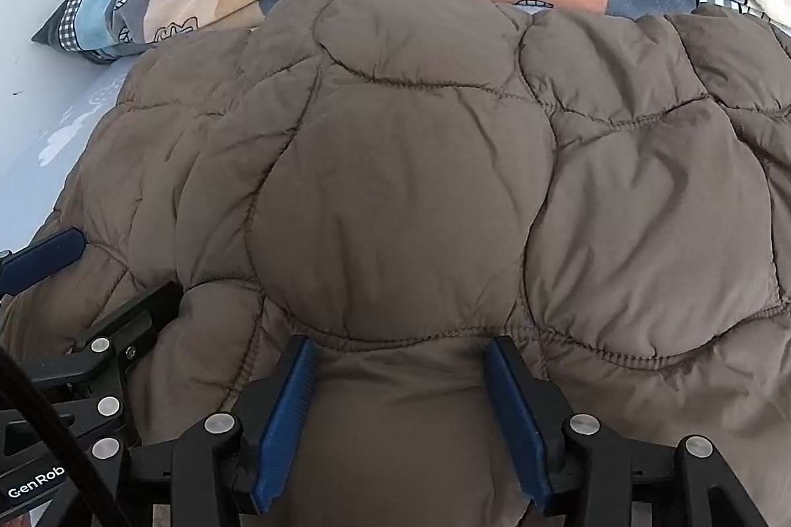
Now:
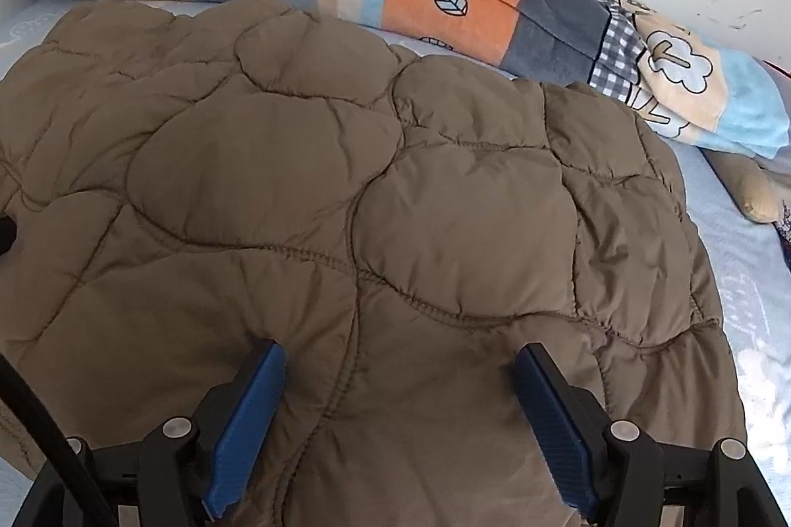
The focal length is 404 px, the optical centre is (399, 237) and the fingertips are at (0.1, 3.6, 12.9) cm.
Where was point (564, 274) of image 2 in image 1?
[764, 258]
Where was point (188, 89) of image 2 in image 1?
[277, 119]
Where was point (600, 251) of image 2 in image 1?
out of view
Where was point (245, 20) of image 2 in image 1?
[317, 1]
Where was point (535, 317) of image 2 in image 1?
[737, 329]
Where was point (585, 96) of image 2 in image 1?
[718, 19]
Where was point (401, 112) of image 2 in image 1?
[540, 94]
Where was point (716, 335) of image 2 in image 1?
out of view
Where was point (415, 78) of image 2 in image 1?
[543, 48]
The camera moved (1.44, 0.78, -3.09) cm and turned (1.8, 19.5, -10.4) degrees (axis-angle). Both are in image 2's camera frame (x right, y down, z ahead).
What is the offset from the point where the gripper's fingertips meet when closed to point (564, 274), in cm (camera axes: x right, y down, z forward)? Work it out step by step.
Same point in image 1: (764, 258)
Lens distortion: too large to triangulate
Depth by eye ≈ 15.1 cm
Right of the camera ≈ 6.6 cm
Down from the camera ≈ 1.4 cm
Offset = (right, down, depth) − fingertips = (6.6, 1.4, 15.1) − (0.1, 3.6, 12.9) = (6.5, -2.2, 2.2) cm
Between the fingers? no
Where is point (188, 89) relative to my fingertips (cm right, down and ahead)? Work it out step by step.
Same point in image 1: (277, 119)
Lens distortion: too large to triangulate
Depth by eye ≈ 15.7 cm
Right of the camera ≈ -9.6 cm
Down from the camera ≈ -6.7 cm
Offset = (right, down, depth) − fingertips = (-9.6, -6.7, 15.7) − (0.1, 3.6, 12.9) = (-9.7, -10.3, 2.8) cm
Between the fingers? no
